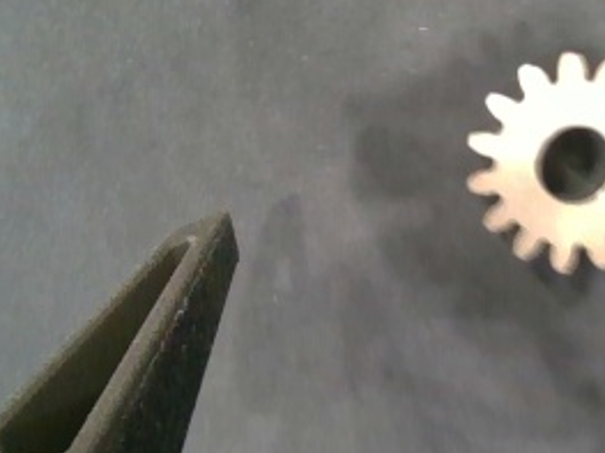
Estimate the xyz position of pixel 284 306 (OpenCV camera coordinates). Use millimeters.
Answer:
(-4, 19, 179)

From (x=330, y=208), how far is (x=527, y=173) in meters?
0.050

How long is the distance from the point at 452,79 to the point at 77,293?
10.0 centimetres

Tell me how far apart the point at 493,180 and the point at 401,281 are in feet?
0.136

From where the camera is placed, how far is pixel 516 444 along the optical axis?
175mm

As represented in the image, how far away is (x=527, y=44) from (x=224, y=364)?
0.102 m

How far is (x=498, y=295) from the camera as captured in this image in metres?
0.169

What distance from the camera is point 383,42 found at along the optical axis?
164 mm

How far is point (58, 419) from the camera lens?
0.092 metres

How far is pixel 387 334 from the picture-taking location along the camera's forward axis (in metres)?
0.176

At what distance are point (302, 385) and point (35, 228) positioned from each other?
0.071 m

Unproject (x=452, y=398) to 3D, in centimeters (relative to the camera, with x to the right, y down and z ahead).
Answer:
(3.6, 4.2, 17.6)

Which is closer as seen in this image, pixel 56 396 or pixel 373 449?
pixel 56 396

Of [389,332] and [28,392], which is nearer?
[28,392]

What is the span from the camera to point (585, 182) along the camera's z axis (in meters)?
0.144

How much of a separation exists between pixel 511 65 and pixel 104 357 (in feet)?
0.346

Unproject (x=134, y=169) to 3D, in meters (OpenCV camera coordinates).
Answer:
(-0.036, -0.013, 0.179)

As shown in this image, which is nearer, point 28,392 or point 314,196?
point 28,392

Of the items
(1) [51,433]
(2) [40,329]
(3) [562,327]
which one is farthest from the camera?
(2) [40,329]

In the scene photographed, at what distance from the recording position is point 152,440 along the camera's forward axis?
0.095m

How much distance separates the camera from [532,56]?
6.22 inches

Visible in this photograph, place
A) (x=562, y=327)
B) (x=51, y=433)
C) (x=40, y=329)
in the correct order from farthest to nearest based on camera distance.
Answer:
(x=40, y=329) → (x=562, y=327) → (x=51, y=433)

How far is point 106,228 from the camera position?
183mm
